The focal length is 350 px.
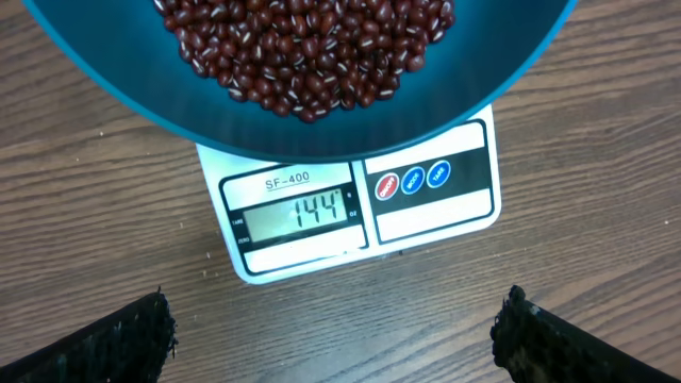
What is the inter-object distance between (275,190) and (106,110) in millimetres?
103

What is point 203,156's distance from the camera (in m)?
0.173

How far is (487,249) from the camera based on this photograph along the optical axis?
0.213 meters

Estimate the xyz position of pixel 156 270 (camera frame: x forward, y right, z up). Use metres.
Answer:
(0.197, -0.107, -0.045)

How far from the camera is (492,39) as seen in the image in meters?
0.127

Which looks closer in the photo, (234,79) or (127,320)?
(127,320)

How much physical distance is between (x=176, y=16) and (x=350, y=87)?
0.246 feet

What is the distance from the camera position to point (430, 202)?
0.190 metres

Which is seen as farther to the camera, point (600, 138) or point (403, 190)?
point (600, 138)

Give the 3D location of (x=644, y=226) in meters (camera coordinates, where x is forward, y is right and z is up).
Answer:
(0.220, 0.194, -0.022)

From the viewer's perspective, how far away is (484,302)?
216 millimetres

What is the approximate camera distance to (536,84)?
204 mm

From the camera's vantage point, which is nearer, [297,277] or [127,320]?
[127,320]

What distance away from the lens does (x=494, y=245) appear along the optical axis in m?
0.213

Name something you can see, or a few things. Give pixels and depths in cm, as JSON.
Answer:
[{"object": "white scale", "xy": [427, 217], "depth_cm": 19.1}, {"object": "blue bowl", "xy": [318, 134], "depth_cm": 13.2}]

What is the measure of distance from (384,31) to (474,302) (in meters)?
0.167

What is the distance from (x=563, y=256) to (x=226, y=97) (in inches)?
8.58

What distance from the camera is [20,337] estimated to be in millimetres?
195
